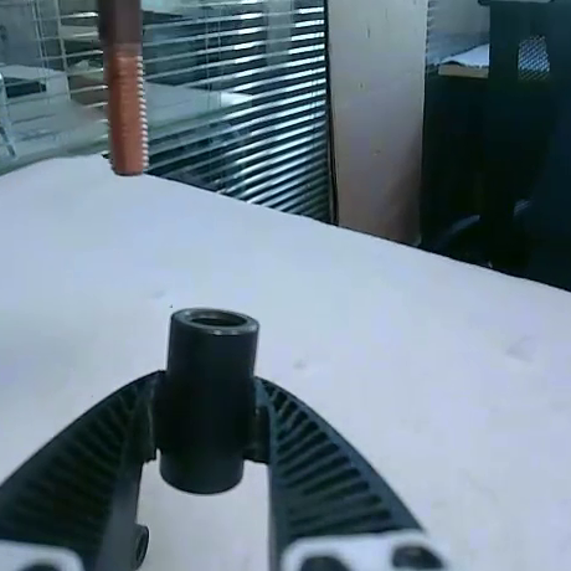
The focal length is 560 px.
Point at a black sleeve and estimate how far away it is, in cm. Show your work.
Position in the image: (210, 423)
Edge pixels: (200, 493), (211, 309)
Apparent size = √((211 − 200)² + (493 − 309)²) = 184 px
Physical size ≈ 4.2 cm
Distance from the camera = focal length × physical size ÷ apparent size = 560 × 4.2 ÷ 184 = 12.8 cm
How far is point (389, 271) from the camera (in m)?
0.44
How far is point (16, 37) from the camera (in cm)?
72.5
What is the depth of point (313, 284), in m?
0.42
